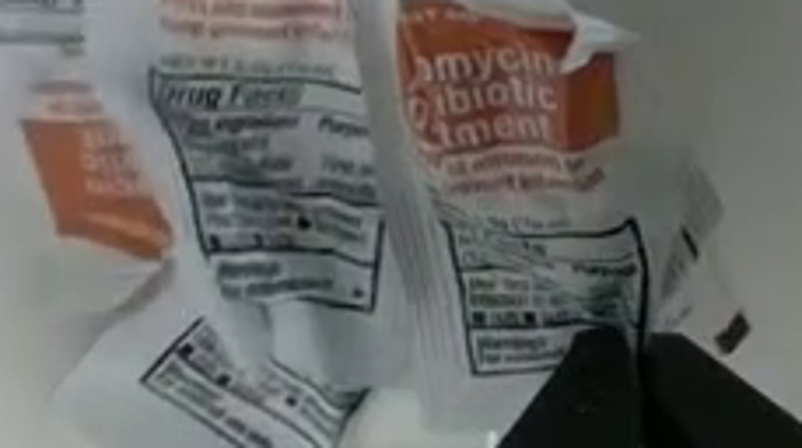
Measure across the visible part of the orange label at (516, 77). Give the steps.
Real size ≈ 1.9 cm
Edges: (401, 77), (614, 77)
Size in the image = 614 − 401 = 213 px
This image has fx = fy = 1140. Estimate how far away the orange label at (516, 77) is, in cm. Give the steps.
Depth = focal length × real size ÷ size in the image = 1140 × 1.9 ÷ 213 = 10.2 cm
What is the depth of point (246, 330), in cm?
11.7
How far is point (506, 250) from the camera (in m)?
0.109
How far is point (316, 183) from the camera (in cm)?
10.8
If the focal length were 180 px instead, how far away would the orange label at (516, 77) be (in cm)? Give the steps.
Depth = focal length × real size ÷ size in the image = 180 × 1.9 ÷ 213 = 1.6 cm
